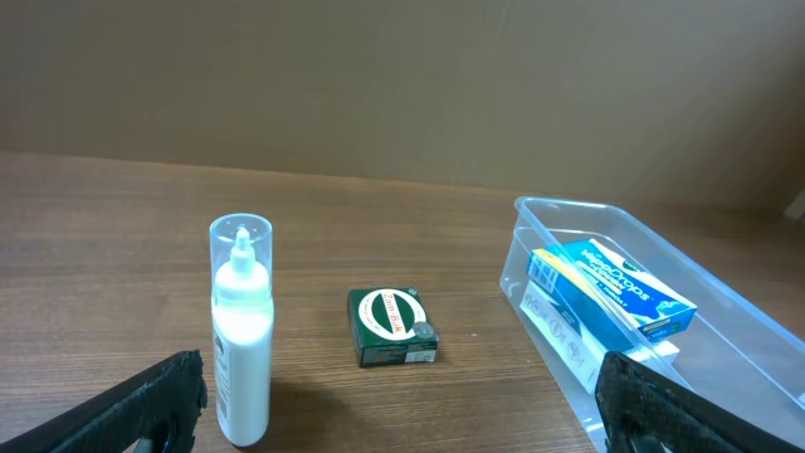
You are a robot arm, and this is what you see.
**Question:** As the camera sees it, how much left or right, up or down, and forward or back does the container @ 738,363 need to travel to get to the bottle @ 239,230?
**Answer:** 33.6 cm to the left, 10.1 cm up, 10.6 cm back.

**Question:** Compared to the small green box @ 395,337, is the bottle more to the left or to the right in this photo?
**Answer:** Left.

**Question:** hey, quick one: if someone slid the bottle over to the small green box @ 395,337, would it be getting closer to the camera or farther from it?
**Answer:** Farther.

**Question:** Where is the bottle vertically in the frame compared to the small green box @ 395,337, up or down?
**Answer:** Up.

